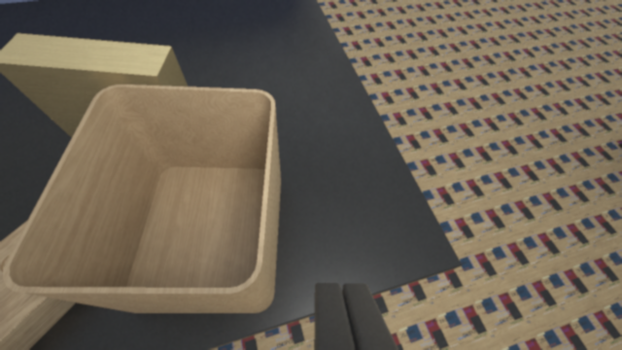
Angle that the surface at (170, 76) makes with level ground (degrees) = 90
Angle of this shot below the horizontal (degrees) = 59
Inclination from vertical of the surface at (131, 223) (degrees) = 0
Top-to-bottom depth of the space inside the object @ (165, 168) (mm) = 176
